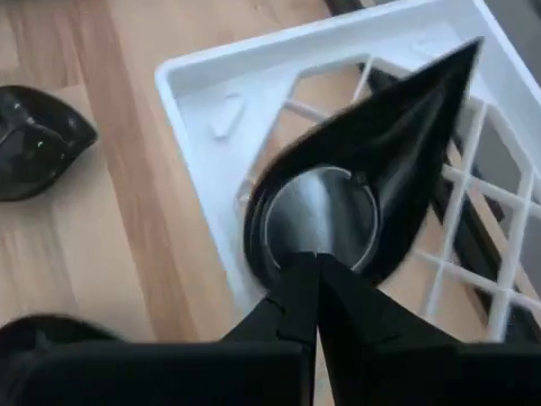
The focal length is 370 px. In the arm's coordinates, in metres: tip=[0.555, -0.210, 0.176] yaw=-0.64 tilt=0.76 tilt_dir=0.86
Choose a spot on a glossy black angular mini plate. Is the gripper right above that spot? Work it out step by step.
Glossy black angular mini plate: at (16, 135)
Where the gripper would land: (280, 318)
Offset right in the image ≈ -0.190 m
Offset up in the image ≈ 0.116 m
Image right, in the arm's axes = (cos(yaw), sin(yaw)) = (cos(-0.64), sin(-0.64)) = (0.802, -0.597)
Image up, in the arm's axes = (-sin(yaw), cos(yaw)) = (0.597, 0.802)
Move = offset right * image right + offset up * image up = -0.190 * (0.802, -0.597) + 0.116 * (0.597, 0.802) = (-0.083, 0.206) m
Target = tip + move = (0.555, -0.210) + (-0.083, 0.206) = (0.472, -0.004) m
Length of the move = sqrt((-0.083)^2 + 0.206^2) = 0.222 m
Lined up (within 0.02 m)? 0.222 >= 0.02, so no
